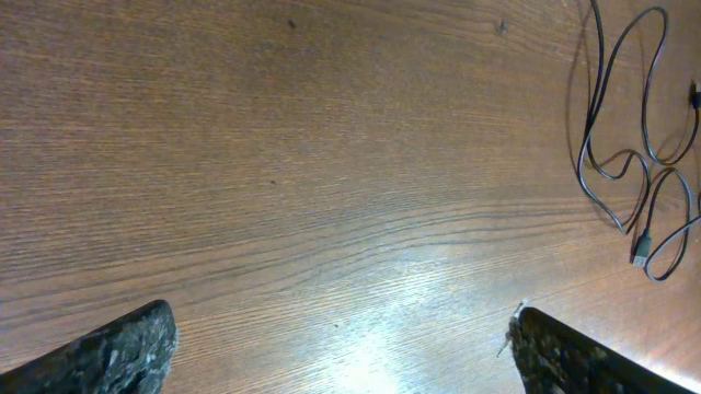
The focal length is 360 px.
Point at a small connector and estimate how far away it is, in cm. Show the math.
Position in the image: (643, 244)
Edge pixels: (639, 266), (646, 229)
Apparent span = sqrt((646 - 639)**2 + (266 - 229)**2) = 38 px
True span ~ 5.1 cm
Depth = focal length * true span / apparent span = 360 * 5.1 / 38 = 48.3 cm
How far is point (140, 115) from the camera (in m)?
0.17
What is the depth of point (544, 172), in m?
0.34
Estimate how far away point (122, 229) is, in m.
0.17
